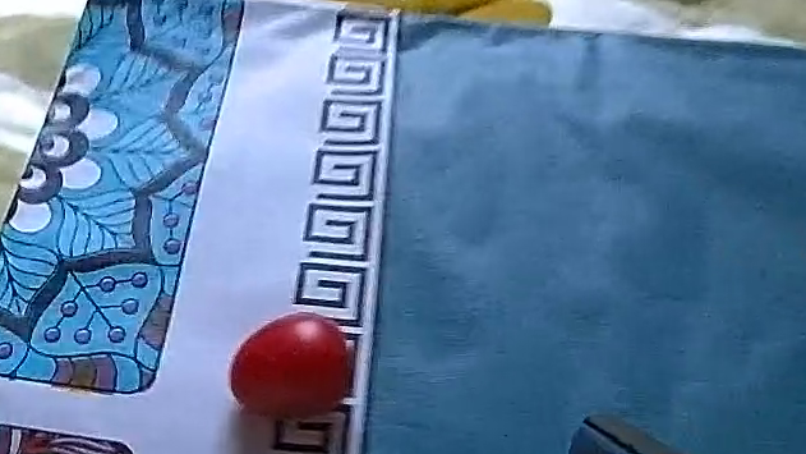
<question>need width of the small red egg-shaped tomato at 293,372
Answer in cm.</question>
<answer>3</answer>
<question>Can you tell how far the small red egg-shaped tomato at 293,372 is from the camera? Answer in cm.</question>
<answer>26</answer>
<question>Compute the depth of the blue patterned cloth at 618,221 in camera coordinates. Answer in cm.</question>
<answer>31</answer>
